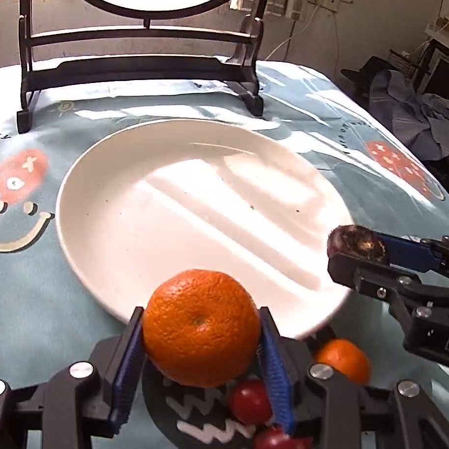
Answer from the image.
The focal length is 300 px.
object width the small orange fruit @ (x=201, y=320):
41 mm
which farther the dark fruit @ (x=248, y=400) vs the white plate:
the white plate
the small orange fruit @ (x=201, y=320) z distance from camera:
97 mm
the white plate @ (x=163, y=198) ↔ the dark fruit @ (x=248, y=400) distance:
185 mm
